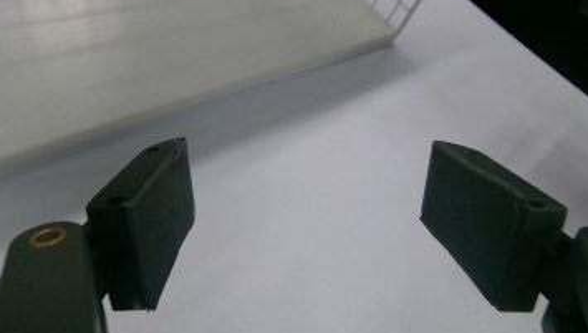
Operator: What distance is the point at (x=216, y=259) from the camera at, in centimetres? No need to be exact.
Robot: 21 cm.
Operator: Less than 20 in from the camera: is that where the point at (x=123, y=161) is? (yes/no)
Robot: Yes.
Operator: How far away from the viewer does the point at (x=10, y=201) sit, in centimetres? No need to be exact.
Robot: 19 cm.
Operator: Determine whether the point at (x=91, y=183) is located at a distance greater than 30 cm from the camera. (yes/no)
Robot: No.
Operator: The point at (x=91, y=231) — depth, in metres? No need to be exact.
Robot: 0.07 m.
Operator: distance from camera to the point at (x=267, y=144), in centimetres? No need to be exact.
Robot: 27 cm.
